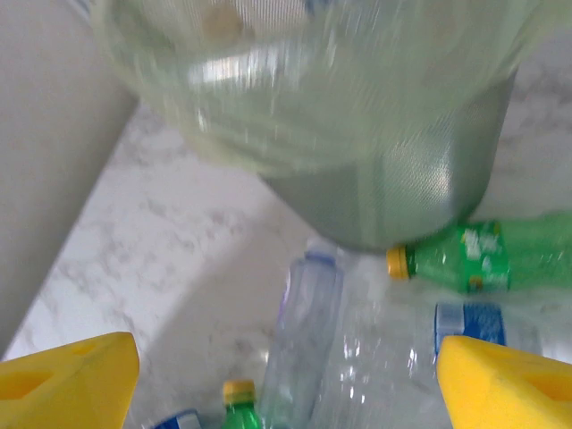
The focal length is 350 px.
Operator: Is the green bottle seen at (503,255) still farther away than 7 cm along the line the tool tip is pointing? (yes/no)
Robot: Yes
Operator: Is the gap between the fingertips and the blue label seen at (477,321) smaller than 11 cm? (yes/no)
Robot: No
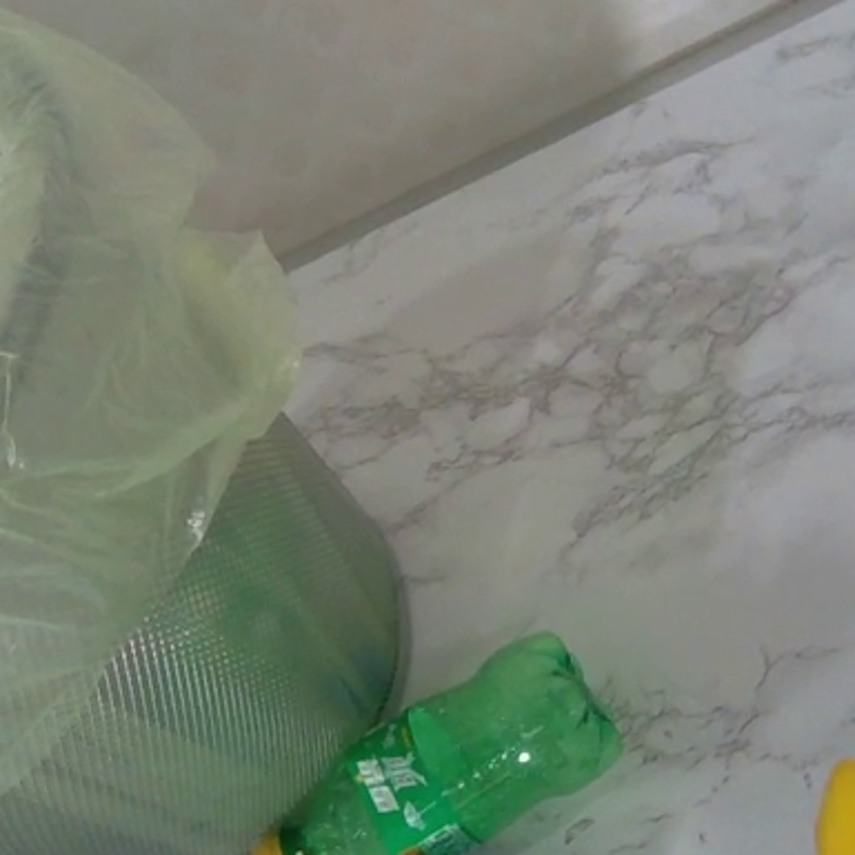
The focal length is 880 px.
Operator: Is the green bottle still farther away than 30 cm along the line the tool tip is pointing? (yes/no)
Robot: No
